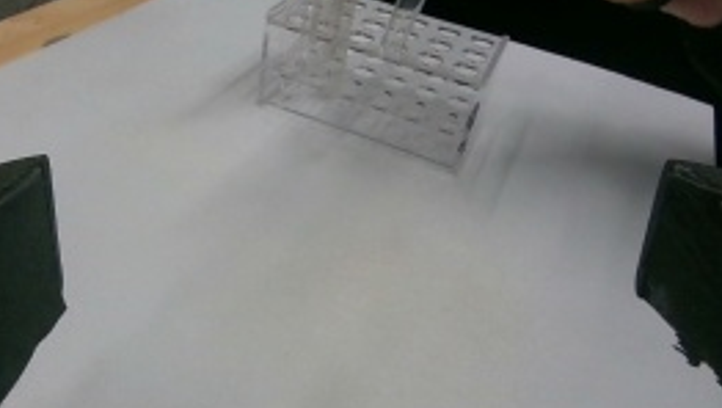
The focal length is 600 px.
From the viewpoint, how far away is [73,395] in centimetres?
24.8

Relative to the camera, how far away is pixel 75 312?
278 mm

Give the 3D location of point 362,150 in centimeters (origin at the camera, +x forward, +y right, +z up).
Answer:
(41.9, 0.0, 3.8)

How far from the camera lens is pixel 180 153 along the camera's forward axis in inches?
15.03

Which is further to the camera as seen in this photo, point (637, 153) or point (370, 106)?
point (637, 153)

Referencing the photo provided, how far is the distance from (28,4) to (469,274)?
1955 millimetres

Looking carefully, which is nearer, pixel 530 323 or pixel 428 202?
pixel 530 323

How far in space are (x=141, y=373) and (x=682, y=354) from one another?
0.886ft

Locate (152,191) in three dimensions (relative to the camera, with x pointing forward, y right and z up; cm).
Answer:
(35.0, -12.6, 0.7)

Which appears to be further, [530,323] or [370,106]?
[370,106]

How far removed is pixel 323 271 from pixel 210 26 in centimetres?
30.1

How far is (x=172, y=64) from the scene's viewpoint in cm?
46.3

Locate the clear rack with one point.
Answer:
(384, 75)

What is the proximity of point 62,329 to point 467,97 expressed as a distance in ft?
0.869

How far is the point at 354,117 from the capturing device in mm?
424

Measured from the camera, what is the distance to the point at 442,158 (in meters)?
0.418

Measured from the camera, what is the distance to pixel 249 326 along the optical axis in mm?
292

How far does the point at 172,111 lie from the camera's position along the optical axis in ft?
1.363
